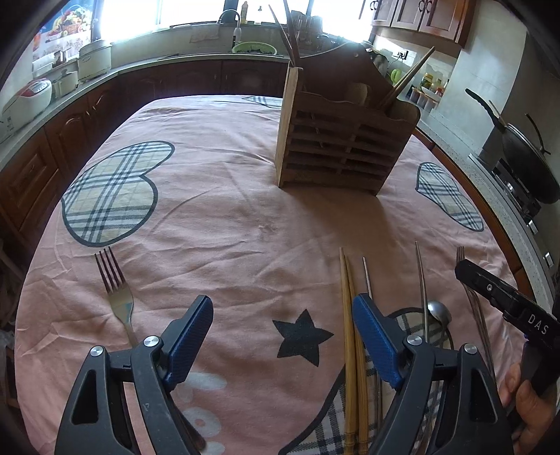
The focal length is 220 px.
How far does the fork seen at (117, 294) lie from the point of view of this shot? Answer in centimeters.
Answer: About 13.7 centimeters from the camera.
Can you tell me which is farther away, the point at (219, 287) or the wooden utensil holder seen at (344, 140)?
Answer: The wooden utensil holder seen at (344, 140).
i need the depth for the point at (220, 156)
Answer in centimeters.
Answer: Close to 26.8 centimeters.
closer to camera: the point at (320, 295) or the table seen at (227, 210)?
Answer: The point at (320, 295) is in front.
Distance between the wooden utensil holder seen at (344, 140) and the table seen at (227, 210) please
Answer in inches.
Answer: Just about 5.7 inches.
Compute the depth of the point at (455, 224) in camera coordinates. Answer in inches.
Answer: Somewhere near 11.3 inches.
